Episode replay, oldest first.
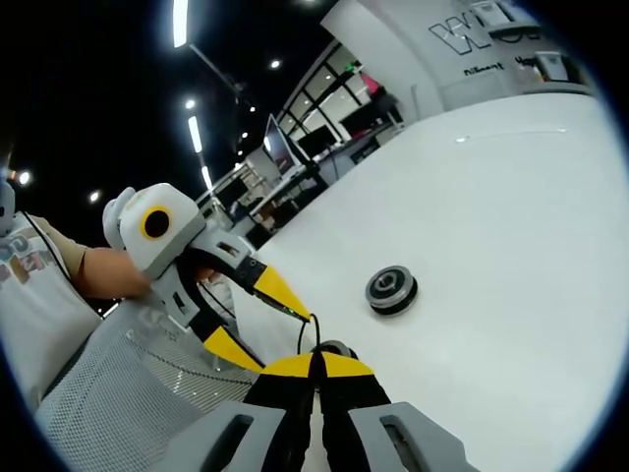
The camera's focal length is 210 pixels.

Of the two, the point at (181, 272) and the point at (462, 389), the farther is the point at (181, 272).
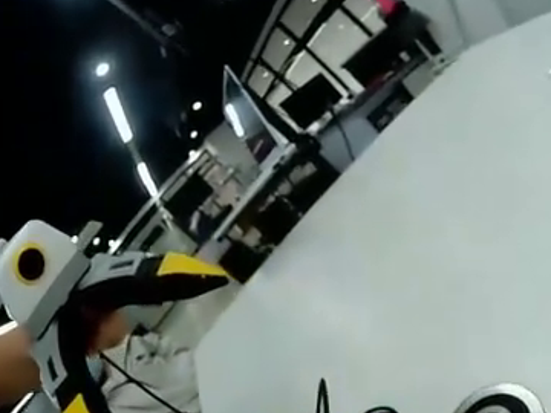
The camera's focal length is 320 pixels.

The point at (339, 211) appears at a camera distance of 48.7 centimeters.
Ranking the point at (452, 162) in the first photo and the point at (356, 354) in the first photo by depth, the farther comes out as the point at (452, 162) in the first photo.
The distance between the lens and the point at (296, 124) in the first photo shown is 358.8 centimeters.
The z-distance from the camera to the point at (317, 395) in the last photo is 19.2 centimeters.
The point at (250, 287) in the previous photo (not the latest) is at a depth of 14.5 centimeters.
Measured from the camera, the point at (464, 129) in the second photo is 35.8 centimeters away.
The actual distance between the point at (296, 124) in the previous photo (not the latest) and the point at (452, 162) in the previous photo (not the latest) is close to 410.0 centimeters.
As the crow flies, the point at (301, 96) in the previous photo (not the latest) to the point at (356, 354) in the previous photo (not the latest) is 406.6 centimeters.
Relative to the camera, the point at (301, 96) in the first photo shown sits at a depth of 301.8 centimeters.
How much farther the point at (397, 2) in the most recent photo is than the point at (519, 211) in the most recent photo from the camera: 158.0 centimeters.
